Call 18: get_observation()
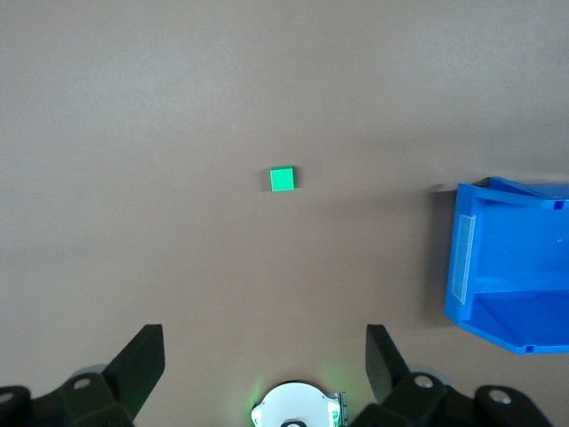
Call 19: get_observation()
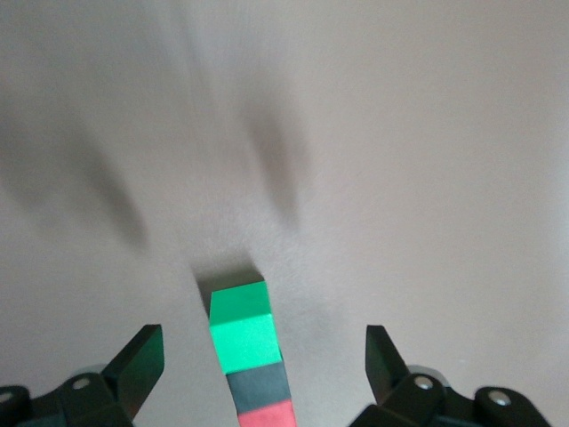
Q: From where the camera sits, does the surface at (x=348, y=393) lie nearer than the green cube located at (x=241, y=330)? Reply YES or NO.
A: NO
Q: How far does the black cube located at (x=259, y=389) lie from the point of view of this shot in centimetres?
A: about 19.6 cm
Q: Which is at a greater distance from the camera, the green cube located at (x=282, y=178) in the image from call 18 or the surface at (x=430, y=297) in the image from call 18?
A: the surface at (x=430, y=297) in the image from call 18
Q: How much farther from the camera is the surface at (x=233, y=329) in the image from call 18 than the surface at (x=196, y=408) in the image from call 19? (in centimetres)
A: 39.7 cm
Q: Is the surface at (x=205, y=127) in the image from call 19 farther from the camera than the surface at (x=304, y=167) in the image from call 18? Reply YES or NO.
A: NO
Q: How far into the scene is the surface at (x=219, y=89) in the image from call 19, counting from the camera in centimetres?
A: about 18.3 cm
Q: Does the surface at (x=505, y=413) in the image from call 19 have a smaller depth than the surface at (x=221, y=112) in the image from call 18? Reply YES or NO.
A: YES
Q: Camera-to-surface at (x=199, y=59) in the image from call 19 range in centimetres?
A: about 17.7 cm
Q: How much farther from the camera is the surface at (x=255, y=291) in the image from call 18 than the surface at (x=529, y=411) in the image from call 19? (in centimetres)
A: 52.5 cm
